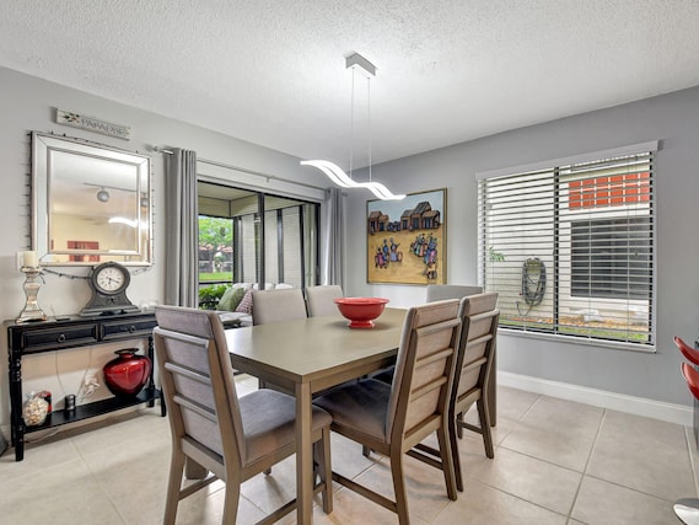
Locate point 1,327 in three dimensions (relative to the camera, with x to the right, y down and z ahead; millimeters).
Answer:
(-2353, 440, 2304)

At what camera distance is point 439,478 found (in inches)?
76.3

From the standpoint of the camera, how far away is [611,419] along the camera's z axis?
273 cm

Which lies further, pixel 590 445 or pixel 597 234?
pixel 597 234

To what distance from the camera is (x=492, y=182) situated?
3.66m

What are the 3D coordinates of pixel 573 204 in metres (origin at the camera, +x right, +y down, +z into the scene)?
(2.00, -0.52, 3.18)

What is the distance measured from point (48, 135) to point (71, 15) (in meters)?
1.02

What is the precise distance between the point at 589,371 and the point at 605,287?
0.75m

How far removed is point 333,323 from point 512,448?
1.41 m

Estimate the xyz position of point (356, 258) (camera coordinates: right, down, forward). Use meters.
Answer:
(0.10, -0.05, 4.80)

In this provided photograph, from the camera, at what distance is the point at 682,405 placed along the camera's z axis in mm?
2676

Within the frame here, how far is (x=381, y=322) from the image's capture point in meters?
2.44

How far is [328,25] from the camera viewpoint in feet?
6.40

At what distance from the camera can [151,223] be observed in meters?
3.03

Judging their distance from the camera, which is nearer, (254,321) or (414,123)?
(254,321)

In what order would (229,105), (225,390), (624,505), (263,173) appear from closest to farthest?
(225,390) → (624,505) → (229,105) → (263,173)

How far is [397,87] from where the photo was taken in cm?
265

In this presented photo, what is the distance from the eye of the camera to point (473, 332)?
6.09 ft

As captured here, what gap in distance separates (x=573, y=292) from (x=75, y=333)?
396 centimetres

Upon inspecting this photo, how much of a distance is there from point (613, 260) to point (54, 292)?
4423 mm

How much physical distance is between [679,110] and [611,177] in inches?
23.8

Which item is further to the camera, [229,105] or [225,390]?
[229,105]

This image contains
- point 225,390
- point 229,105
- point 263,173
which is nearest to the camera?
point 225,390
